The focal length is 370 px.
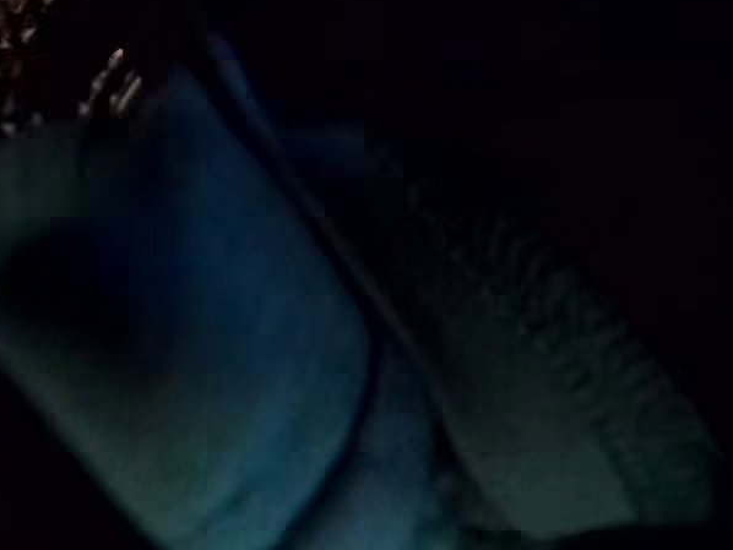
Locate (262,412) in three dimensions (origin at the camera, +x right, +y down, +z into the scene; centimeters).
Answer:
(-2.3, 3.1, 8.2)

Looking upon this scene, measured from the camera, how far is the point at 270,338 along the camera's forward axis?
83 millimetres

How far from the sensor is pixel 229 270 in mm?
61

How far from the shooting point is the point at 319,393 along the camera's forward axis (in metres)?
0.089

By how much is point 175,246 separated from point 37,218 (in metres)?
0.036

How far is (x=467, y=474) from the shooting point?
0.221ft

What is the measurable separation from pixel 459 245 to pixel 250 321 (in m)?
0.049

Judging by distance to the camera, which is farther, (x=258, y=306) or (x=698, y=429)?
(x=258, y=306)

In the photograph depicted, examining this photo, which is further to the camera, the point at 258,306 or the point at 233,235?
the point at 258,306

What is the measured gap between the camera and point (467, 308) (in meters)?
0.086

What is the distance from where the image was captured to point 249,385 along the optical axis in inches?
3.16

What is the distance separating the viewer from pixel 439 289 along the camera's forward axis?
0.086m

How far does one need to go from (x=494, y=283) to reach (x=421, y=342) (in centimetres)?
2.8

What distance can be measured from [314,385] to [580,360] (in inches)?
2.35

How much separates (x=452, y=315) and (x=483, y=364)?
0.52 inches

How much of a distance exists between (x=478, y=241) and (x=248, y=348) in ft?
0.180

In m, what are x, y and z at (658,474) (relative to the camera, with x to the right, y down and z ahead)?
(0.035, 0.024, 0.043)

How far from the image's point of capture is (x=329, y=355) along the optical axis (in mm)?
86

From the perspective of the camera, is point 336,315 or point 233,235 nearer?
point 233,235

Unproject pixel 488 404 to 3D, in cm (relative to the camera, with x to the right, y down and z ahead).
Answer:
(2.2, 2.3, 6.6)

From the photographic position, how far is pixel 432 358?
83mm
